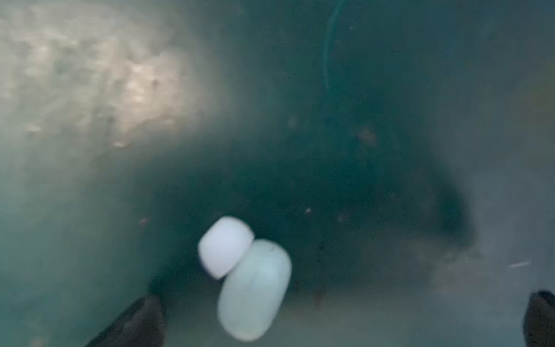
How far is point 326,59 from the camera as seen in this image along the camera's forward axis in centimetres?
8.5

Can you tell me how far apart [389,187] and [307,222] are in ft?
0.076

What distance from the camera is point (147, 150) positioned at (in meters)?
0.093

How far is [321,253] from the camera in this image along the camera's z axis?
10.6 centimetres

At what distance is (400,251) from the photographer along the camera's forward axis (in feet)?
0.352

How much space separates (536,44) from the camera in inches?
3.34

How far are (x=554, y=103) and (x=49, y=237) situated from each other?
0.431 ft

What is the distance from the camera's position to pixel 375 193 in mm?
100

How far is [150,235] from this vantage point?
10.2cm

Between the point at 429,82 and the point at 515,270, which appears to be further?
the point at 515,270

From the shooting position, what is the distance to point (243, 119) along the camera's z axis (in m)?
0.091

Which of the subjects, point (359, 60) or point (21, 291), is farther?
point (21, 291)

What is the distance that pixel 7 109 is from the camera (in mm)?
89

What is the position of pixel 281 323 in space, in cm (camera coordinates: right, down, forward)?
(0.2, 3.8, 11.5)

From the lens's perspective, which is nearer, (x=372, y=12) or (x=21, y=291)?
(x=372, y=12)

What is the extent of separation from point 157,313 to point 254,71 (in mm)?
65

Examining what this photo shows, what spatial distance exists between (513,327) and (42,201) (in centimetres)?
13.7

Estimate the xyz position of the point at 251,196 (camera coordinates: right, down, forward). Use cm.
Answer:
(-0.6, 0.5, 9.9)

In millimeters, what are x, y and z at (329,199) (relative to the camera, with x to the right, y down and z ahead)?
(14, 6, 100)

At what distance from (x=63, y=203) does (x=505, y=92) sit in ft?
0.366
